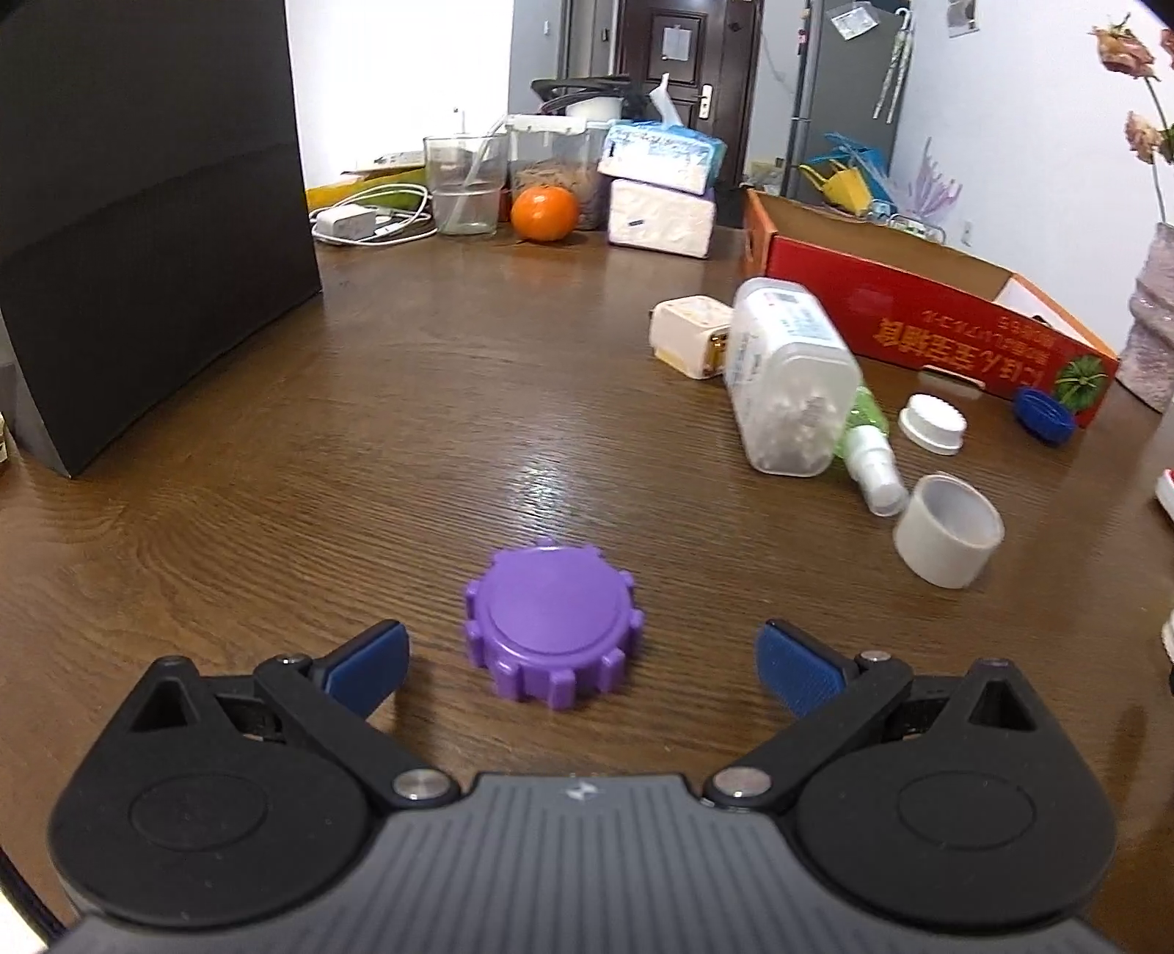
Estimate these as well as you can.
What gripper opening do I need for the purple notched lid seen at <552, 626>?
=> About 0.051m.
How far do you reckon the black box seen at <147, 221> is from the white plug seen at <348, 223>?
=> About 0.285m.
what's the real distance the purple notched lid seen at <552, 626> to the wooden table seen at <309, 456>
=> About 0.149m.
From the camera, how far is the black box seen at <147, 221>?
=> About 0.208m.
Quick one: depth of the white plug seen at <348, 223>?
=> About 0.468m.
